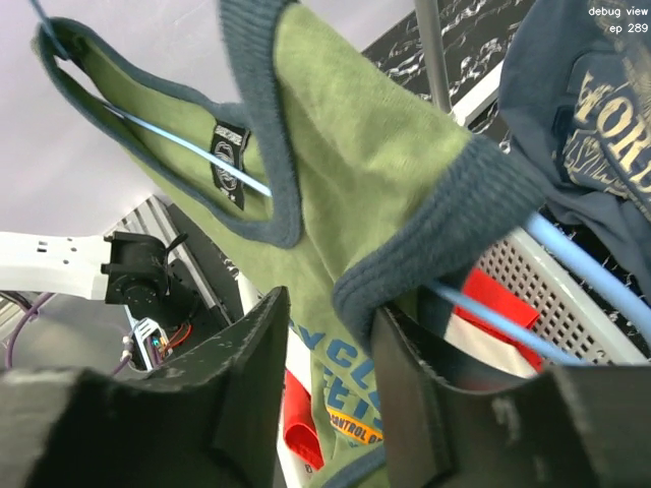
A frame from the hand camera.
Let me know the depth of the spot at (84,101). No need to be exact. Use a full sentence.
From the viewpoint of this photo, the spot at (84,101) is 25 centimetres away.
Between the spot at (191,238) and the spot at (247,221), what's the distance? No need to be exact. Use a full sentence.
The spot at (191,238) and the spot at (247,221) sit about 49 centimetres from each other.
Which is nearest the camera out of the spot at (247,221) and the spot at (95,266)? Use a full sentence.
Between the spot at (247,221) and the spot at (95,266), the one more in the foreground is the spot at (247,221).
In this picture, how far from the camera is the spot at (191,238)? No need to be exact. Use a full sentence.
The z-distance from the camera to the spot at (191,238) is 67 centimetres.
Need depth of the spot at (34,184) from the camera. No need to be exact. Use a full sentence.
The spot at (34,184) has a depth from the camera of 66 centimetres.
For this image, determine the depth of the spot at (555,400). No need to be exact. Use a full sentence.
The distance between the lens and the spot at (555,400) is 3 centimetres.
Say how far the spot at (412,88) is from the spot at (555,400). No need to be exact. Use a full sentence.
The real-world distance between the spot at (412,88) and the spot at (555,400) is approximately 71 centimetres.
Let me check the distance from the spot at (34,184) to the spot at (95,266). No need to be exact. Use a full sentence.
The estimated distance from the spot at (95,266) to the spot at (34,184) is 34 centimetres.
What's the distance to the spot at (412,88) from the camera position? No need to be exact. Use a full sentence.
Relative to the camera, the spot at (412,88) sits at a depth of 67 centimetres.
